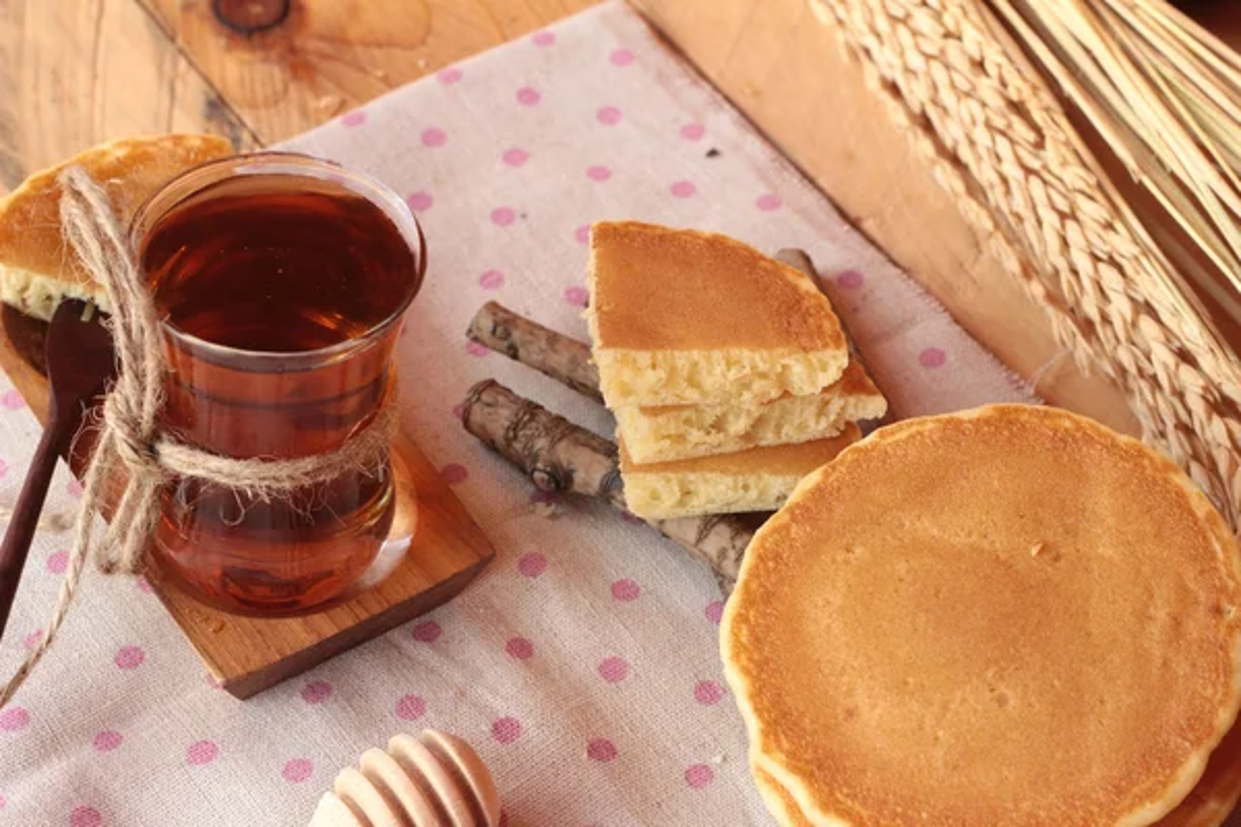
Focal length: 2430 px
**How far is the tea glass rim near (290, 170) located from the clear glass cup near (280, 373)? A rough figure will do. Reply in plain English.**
The direct distance between the tea glass rim near (290, 170) and the clear glass cup near (280, 373) works out to 0.05 m.

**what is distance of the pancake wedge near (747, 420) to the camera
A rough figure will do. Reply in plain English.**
The estimated depth of the pancake wedge near (747, 420) from the camera is 0.55 m.

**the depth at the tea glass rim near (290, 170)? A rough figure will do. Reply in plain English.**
By my estimate, the tea glass rim near (290, 170) is 0.50 m from the camera.

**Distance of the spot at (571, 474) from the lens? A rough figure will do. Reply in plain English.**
Looking through the camera, the spot at (571, 474) is about 0.56 m away.

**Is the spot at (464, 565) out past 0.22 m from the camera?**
Yes.

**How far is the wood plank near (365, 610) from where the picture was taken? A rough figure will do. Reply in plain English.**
The camera sees the wood plank near (365, 610) at a depth of 0.53 m.

